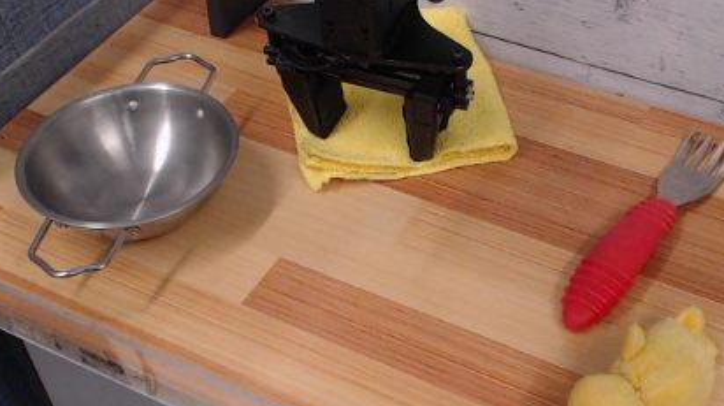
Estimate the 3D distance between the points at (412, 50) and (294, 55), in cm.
5.9
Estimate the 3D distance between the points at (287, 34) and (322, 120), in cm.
5.4
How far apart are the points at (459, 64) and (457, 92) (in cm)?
1.8
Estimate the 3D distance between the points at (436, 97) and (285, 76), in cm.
7.3
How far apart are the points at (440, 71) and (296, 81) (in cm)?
6.8
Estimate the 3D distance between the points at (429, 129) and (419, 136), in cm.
0.9
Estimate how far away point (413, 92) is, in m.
0.467
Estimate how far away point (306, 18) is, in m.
0.480
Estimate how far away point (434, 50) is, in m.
0.461
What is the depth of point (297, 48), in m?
0.484
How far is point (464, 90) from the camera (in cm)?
47.0
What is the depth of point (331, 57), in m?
0.489
